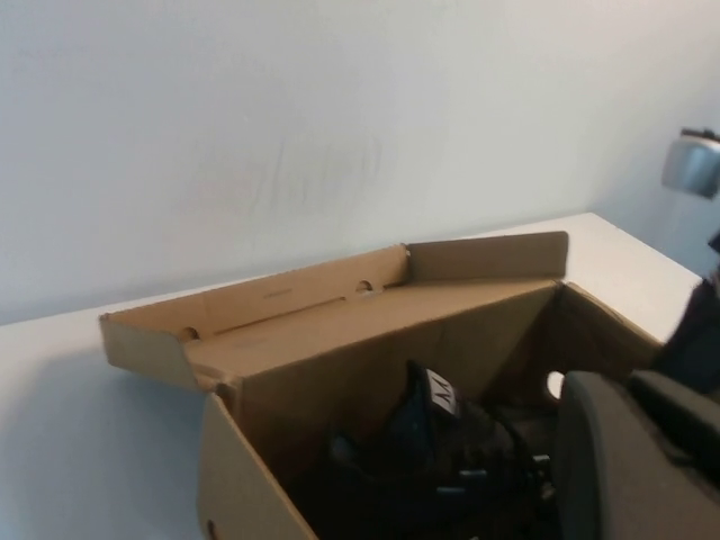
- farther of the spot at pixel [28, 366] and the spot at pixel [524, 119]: the spot at pixel [524, 119]
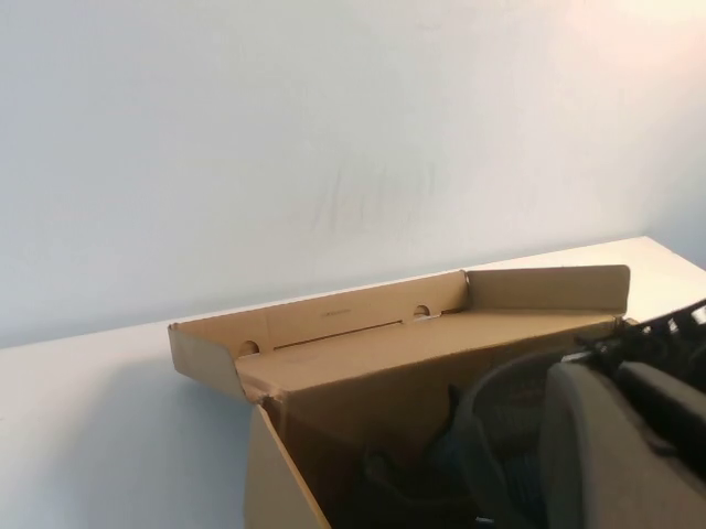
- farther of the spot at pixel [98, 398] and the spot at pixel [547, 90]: the spot at pixel [547, 90]
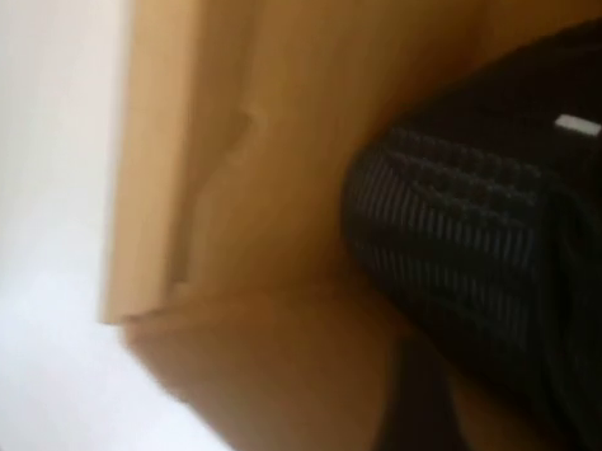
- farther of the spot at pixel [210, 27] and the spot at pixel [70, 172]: the spot at pixel [70, 172]
